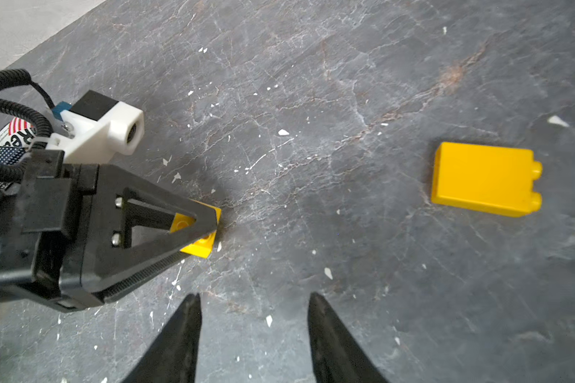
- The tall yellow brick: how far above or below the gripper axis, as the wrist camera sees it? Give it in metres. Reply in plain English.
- Should be 0.024 metres up.
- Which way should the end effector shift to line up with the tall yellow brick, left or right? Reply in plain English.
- The answer is right.
